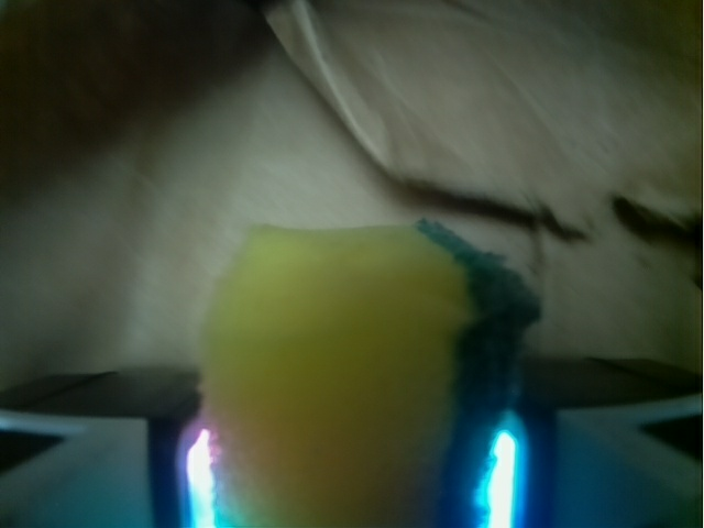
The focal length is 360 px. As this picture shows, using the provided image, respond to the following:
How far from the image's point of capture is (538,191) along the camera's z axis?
0.066 meters

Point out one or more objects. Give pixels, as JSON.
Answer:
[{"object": "curved yellow sponge", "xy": [336, 386]}]

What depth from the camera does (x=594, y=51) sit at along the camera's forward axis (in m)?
0.071

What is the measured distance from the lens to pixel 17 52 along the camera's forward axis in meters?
0.061

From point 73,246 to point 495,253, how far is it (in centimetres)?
7.5

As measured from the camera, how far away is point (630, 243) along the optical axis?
0.216ft

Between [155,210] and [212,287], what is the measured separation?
0.017 metres

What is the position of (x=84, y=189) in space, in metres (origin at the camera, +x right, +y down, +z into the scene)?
(-0.045, -0.014, 0.063)

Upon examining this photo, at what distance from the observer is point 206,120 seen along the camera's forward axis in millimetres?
67

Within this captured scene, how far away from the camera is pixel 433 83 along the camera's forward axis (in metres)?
0.067

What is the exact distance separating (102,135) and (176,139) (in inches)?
0.55

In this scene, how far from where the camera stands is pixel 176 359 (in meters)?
0.061

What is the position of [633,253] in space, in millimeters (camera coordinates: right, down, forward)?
(57, -3, 65)

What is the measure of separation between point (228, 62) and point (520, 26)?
61 mm

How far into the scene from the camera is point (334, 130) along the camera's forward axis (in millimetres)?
67
